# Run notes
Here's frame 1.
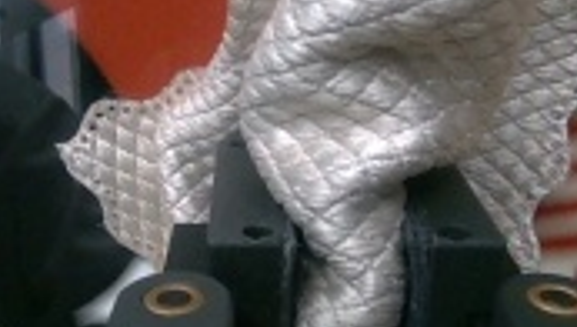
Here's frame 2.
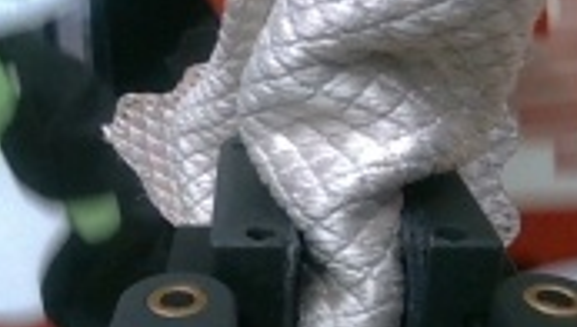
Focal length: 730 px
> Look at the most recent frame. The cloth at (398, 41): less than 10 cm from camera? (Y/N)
Y
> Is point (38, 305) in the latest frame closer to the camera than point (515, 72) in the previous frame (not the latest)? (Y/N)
N
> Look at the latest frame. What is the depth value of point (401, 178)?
8.4 cm
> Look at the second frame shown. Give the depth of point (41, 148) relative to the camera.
15.4 cm
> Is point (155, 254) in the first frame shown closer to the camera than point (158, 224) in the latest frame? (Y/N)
Y
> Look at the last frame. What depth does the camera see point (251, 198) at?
8.6 cm
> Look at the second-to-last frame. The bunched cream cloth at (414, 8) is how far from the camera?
7.3 cm
